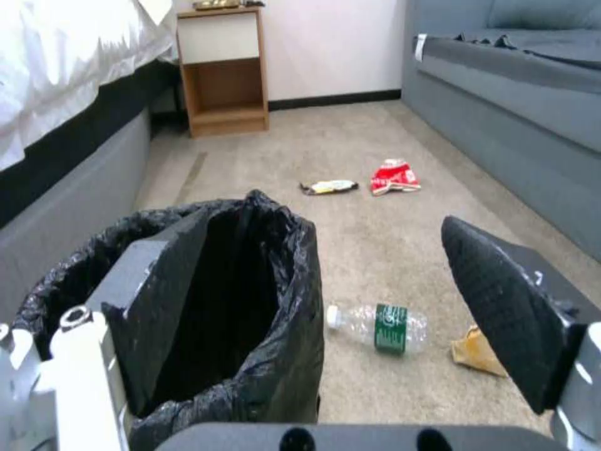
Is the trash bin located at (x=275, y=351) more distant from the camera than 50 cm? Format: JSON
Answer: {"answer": false}
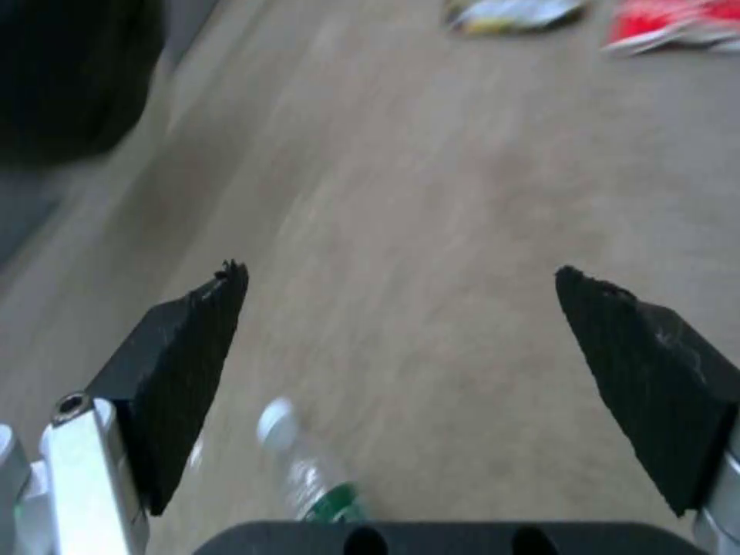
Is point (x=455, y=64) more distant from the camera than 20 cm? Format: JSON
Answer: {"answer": true}
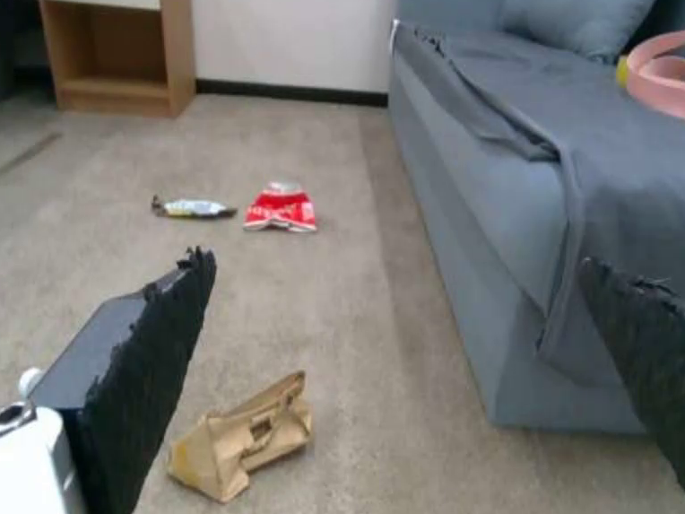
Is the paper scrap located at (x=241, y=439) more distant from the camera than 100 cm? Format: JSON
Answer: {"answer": false}
